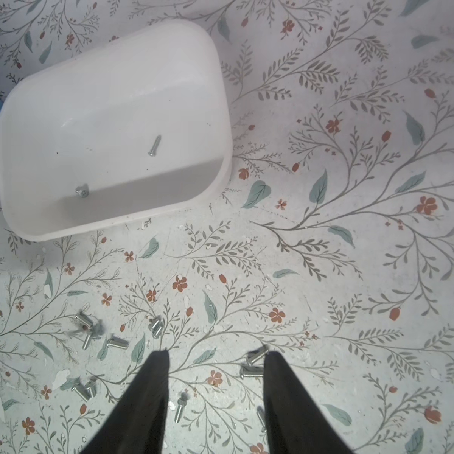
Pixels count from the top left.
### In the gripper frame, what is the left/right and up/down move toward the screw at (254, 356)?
Right: 0.038 meters / down: 0.137 meters.

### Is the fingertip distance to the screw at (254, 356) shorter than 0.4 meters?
Yes.

